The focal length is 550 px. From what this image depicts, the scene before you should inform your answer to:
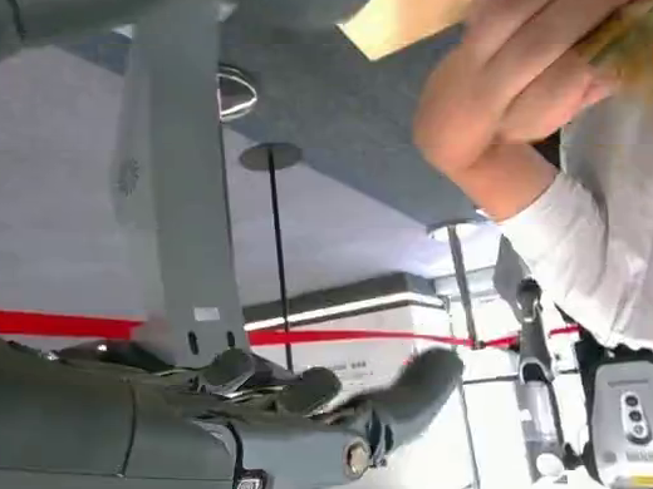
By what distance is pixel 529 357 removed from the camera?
174.3 cm

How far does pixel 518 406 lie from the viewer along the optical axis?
5.268 m

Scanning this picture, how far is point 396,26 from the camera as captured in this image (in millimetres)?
482

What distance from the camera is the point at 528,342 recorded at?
1763 millimetres

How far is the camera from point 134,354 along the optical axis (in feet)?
3.692
